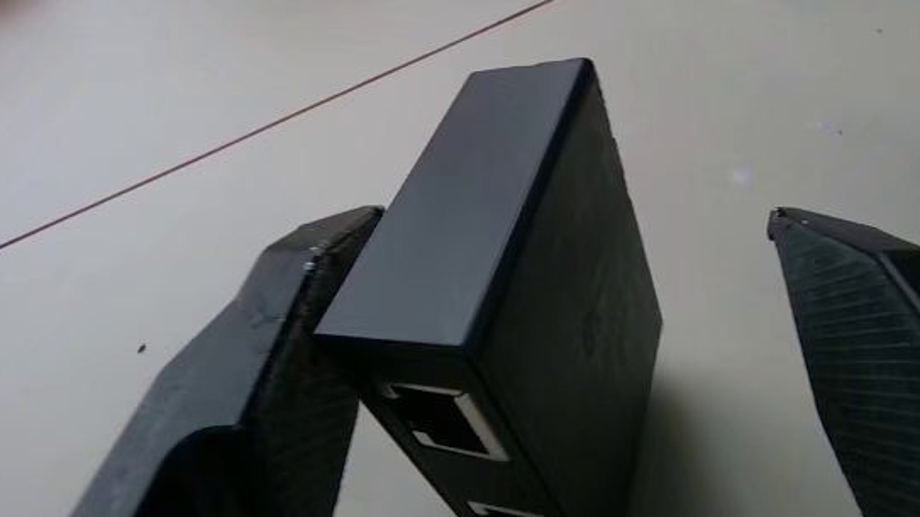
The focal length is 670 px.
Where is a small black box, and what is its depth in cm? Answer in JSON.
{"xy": [492, 324], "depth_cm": 6.9}
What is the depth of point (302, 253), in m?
0.080
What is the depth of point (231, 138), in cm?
20.3
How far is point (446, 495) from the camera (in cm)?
9.3
